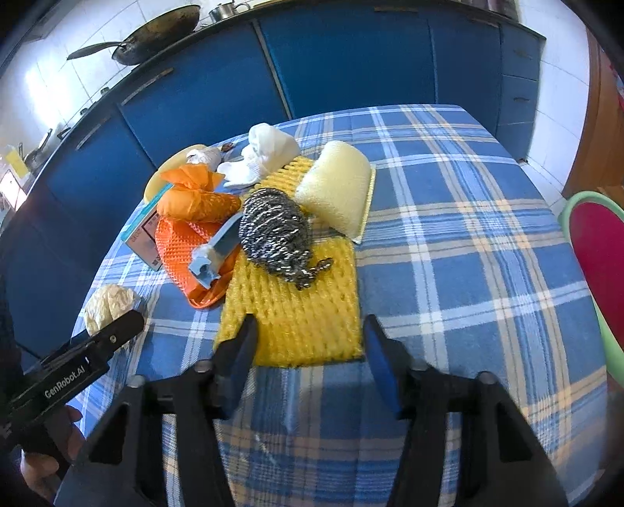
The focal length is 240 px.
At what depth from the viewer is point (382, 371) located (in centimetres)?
8.2

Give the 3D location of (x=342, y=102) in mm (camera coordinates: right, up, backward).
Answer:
(85, 407, -529)

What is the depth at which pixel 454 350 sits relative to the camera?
0.340 feet

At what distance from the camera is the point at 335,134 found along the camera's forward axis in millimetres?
267

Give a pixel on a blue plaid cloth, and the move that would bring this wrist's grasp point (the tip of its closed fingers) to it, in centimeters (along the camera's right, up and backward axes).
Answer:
(449, 218), offset (10.0, 6.5, -2.3)

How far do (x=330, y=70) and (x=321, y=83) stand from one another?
0.143ft

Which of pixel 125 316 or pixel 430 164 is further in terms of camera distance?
pixel 430 164

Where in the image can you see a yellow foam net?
(296, 312)

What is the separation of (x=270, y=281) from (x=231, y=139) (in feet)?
1.09

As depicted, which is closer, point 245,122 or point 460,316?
point 460,316

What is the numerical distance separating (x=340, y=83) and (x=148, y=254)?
0.57 metres

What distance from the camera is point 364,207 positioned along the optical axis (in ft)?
0.56

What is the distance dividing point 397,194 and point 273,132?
0.410 feet

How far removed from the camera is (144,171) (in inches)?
19.76

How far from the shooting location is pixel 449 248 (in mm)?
139

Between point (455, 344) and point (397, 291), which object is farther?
point (397, 291)

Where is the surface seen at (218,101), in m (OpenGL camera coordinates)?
(-0.217, 0.370, -0.446)

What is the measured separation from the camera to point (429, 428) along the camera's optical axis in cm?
4.7

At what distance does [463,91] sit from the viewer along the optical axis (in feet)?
1.75
